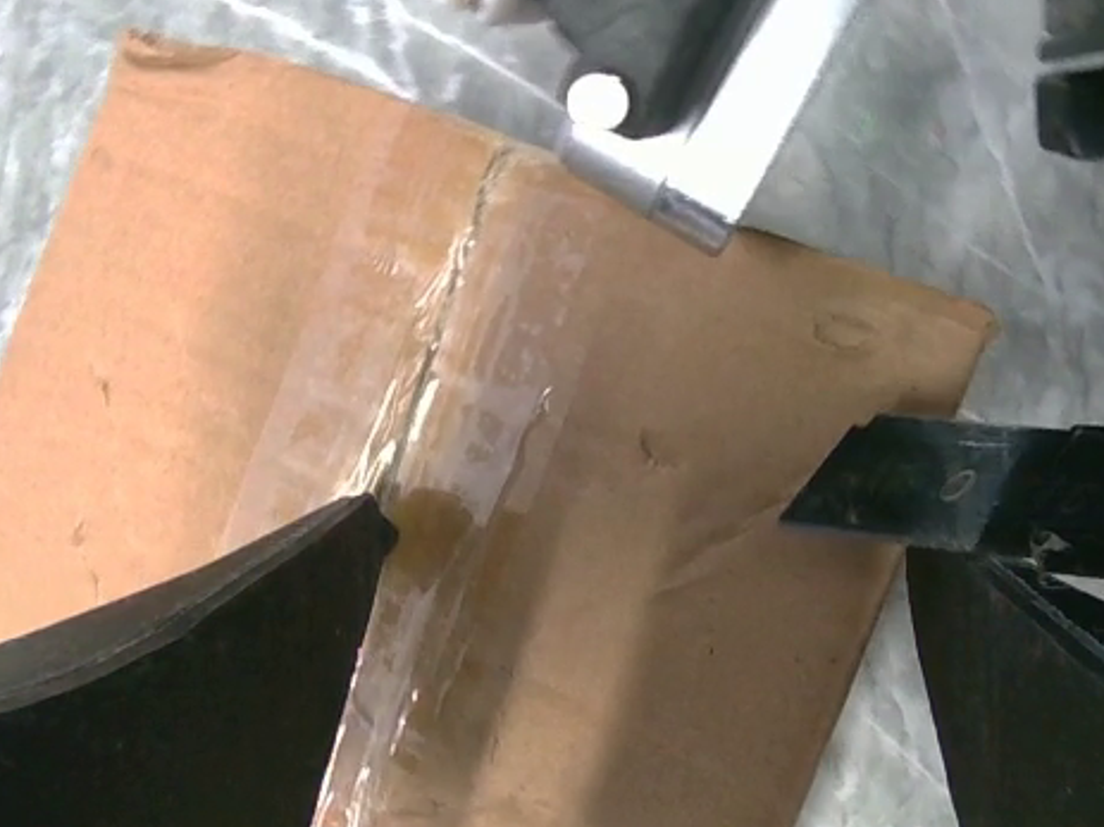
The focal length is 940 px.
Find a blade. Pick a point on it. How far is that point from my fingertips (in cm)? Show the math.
Where the fingertips would meet: pixel (639, 527), depth ≈ 14.9 cm
Blade: pixel (1052, 499), depth ≈ 11.4 cm
Forward = object depth - fingertip depth = 11.4 - 14.9 = -3.5 cm
Right of the fingertips ≈ 5.2 cm
Down from the fingertips ≈ -0.7 cm
Total distance = √(forward² + right² + down²) = √((-3.5)² + 5.2² + (-0.7)²) = 6.3 cm
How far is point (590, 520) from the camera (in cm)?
13.6
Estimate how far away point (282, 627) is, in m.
0.114
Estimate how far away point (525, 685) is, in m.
0.136
